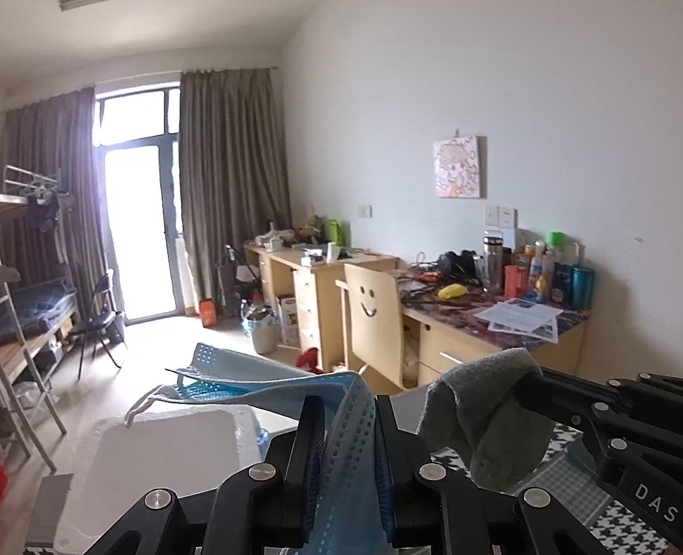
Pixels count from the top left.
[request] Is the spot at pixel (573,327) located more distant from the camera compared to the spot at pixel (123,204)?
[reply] no
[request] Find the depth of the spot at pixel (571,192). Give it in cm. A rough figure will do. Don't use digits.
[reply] one hundred three centimetres
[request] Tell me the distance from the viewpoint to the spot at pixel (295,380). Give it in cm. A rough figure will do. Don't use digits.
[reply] ten centimetres
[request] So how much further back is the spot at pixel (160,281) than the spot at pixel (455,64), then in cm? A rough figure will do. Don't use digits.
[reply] two hundred two centimetres
